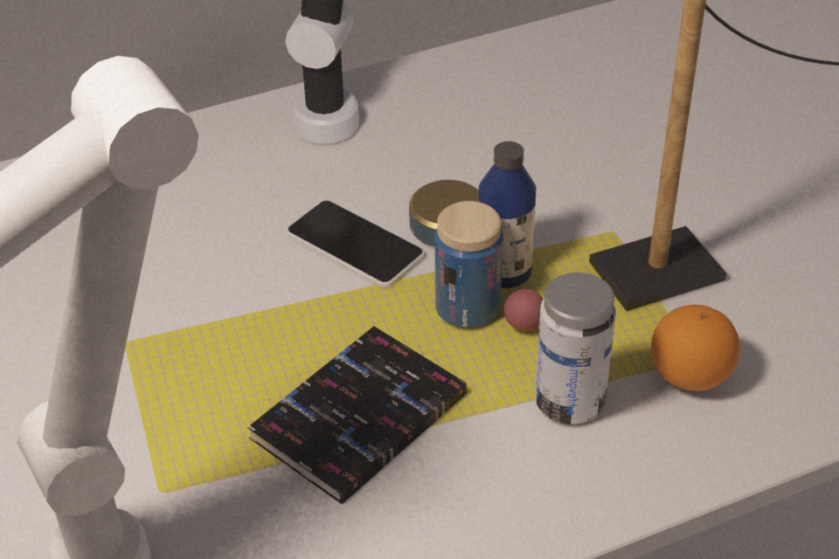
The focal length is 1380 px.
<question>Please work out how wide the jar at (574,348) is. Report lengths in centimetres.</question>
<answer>7</answer>
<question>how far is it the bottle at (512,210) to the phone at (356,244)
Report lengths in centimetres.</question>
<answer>20</answer>
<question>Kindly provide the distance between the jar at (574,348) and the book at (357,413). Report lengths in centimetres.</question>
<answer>22</answer>
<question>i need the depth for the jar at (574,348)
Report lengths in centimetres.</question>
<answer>123</answer>
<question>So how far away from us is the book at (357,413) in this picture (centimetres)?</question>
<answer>130</answer>
